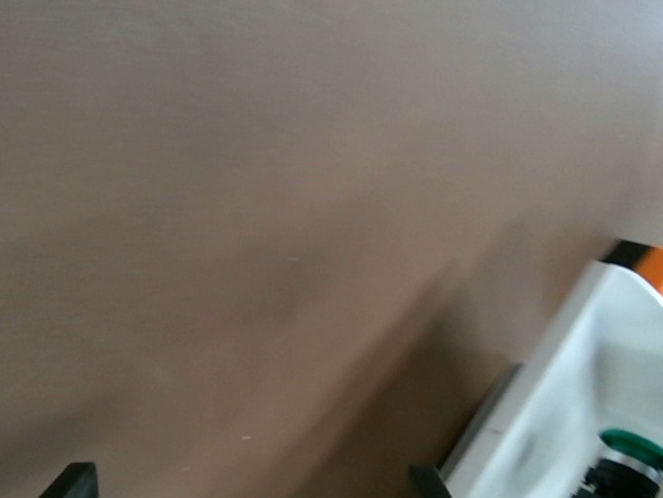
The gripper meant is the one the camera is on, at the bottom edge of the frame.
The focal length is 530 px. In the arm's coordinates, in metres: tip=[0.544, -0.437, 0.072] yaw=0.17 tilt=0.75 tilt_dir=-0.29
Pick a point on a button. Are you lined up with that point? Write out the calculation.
Button: at (641, 448)
Spot straight below the gripper: (141, 390)
Gap right in the picture ≈ 0.337 m
Gap up in the picture ≈ -0.144 m
Picture right, in the arm's axes = (cos(yaw), sin(yaw)) = (cos(0.17), sin(0.17)) = (0.986, 0.169)
Picture up, in the arm's axes = (-sin(yaw), cos(yaw)) = (-0.169, 0.986)
Move = gap right * picture right + gap up * picture up = 0.337 * (0.986, 0.169) + (-0.144) * (-0.169, 0.986) = (0.357, -0.085) m
New position = tip + move = (0.544, -0.437) + (0.357, -0.085) = (0.901, -0.522) m
Length of the move = sqrt(0.357^2 + (-0.085)^2) = 0.367 m
Lined up (within 0.02 m)? 0.367 >= 0.02, so no
